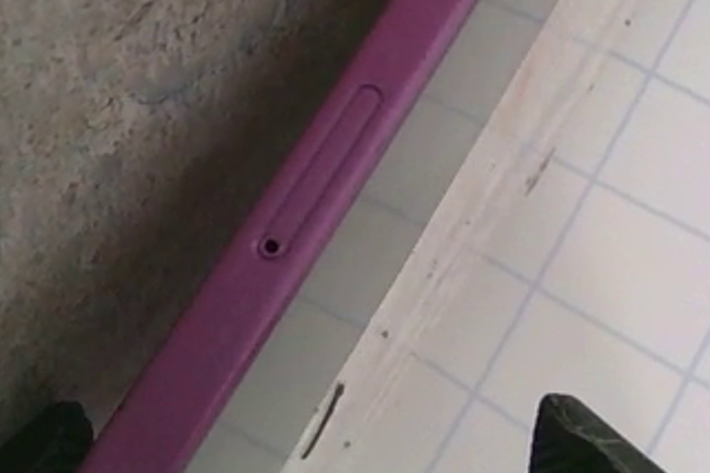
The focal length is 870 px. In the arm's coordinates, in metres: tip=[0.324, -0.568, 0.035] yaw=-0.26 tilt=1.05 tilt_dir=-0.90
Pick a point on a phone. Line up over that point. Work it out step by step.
Phone: at (322, 207)
Where the gripper would land: (144, 325)
Offset right in the picture ≈ 0.014 m
Offset up in the picture ≈ 0.025 m
Picture right, in the arm's axes = (cos(yaw), sin(yaw)) = (cos(-0.26), sin(-0.26)) = (0.966, -0.257)
Picture up, in the arm's axes = (-sin(yaw), cos(yaw)) = (0.257, 0.966)
Move = offset right × picture right + offset up × picture up = 0.014 × (0.966, -0.257) + 0.025 × (0.257, 0.966) = (0.020, 0.021) m
Goal = tip + move = (0.324, -0.568) + (0.020, 0.021) = (0.344, -0.547) m
Length of the move = √(0.020² + 0.021²) = 0.029 m
Lined up before moving (within 0.02 m)? 0.029 ≥ 0.02, so no
